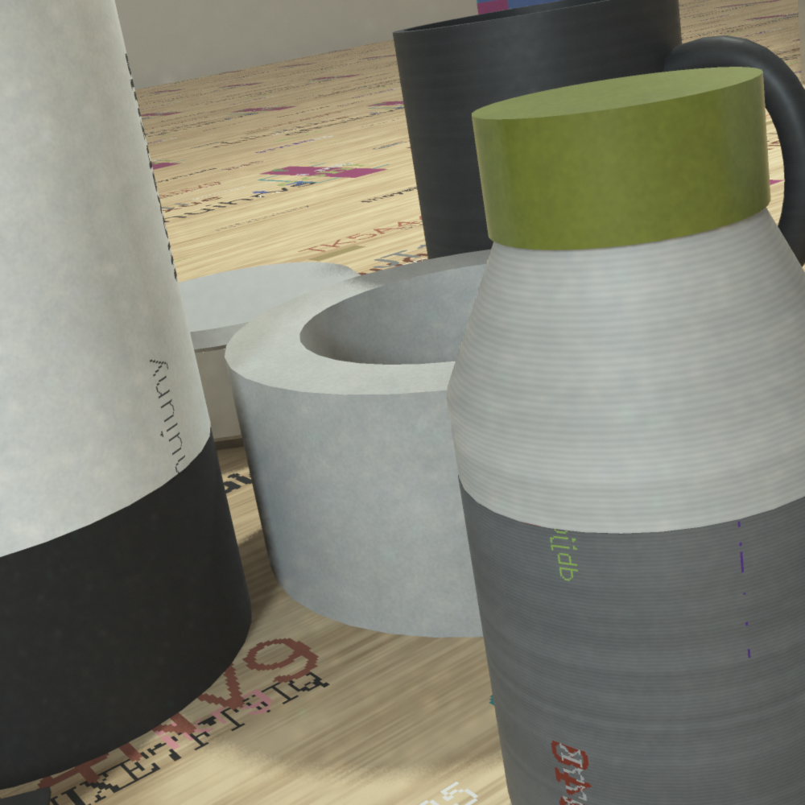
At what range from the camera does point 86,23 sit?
0.620 ft

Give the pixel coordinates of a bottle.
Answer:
[637, 446]

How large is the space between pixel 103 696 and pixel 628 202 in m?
0.131

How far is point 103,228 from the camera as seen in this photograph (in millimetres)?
191

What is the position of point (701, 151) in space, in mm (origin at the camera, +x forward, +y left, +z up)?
(113, -28, 24)

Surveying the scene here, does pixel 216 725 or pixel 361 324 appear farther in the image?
pixel 361 324

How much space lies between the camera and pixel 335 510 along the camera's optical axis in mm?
221

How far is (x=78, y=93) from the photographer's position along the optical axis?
186 mm

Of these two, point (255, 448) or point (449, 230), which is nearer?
point (255, 448)

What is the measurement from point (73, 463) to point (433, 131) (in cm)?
15.5

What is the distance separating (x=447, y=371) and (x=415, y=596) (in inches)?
1.66

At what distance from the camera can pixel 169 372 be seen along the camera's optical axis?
8.18 inches

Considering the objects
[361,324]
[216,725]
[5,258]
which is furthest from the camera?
[361,324]

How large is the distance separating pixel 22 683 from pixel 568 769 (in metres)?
0.100

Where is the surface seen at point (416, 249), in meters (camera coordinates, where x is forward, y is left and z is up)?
(0.555, -0.007, 0.071)

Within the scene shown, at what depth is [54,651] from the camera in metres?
0.194

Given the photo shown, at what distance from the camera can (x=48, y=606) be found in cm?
19.2

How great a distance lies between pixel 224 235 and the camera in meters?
0.680
